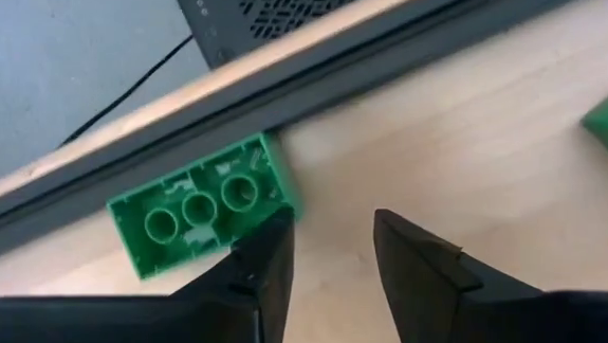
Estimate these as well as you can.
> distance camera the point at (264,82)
That's 11.3 centimeters.
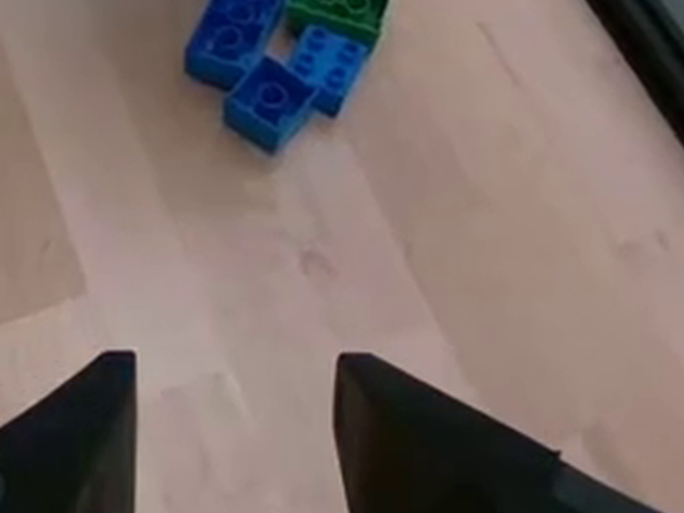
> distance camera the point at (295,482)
That's 35.4 centimeters.
